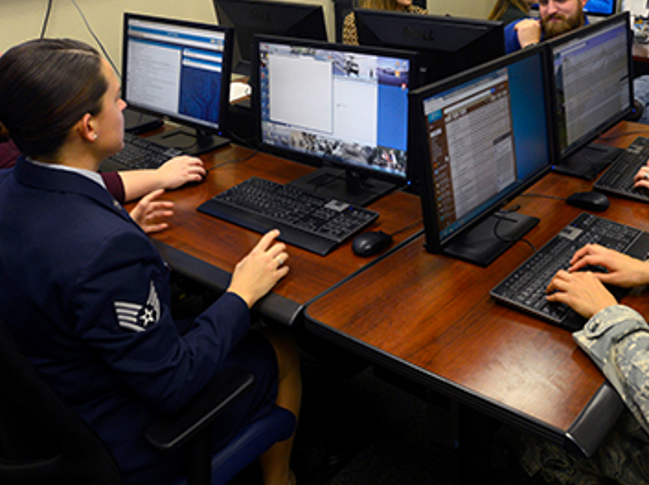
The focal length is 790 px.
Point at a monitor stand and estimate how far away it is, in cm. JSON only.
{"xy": [344, 186], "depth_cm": 207.9}
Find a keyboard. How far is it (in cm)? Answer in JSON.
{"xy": [289, 214], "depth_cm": 191.8}
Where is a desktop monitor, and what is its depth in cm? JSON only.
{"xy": [480, 153], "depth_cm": 169.3}
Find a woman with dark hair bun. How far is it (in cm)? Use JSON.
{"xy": [105, 270], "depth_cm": 131.2}
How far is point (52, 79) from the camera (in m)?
1.389
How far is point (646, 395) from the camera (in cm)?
129.4
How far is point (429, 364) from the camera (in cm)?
141.1
